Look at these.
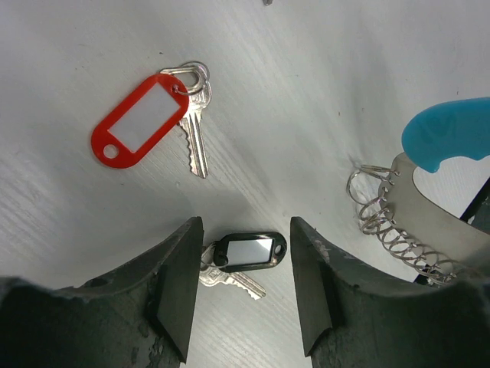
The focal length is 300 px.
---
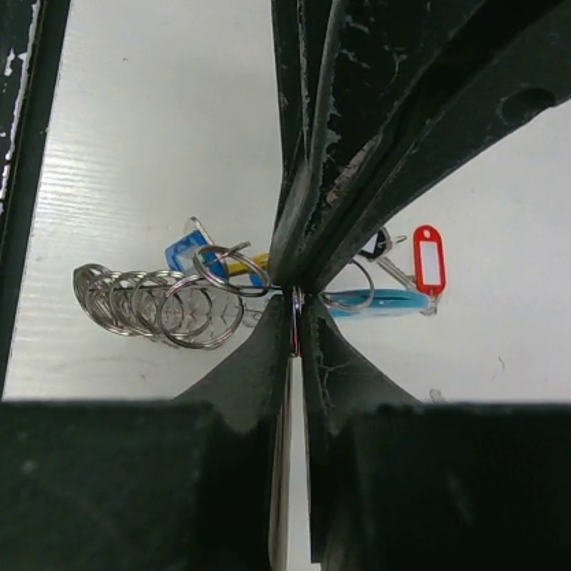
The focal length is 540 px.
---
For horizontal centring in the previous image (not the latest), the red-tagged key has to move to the right.
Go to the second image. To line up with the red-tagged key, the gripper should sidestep right.
